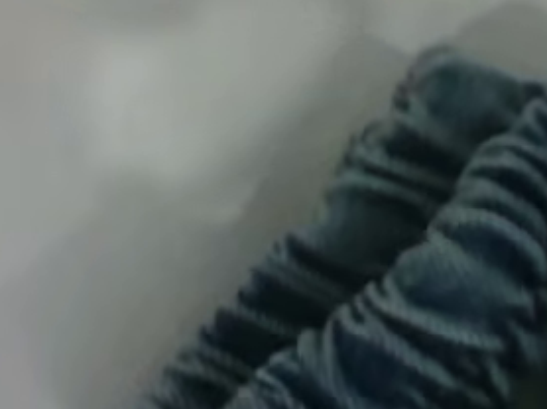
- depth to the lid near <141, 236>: lid not found
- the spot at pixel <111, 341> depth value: 187 mm
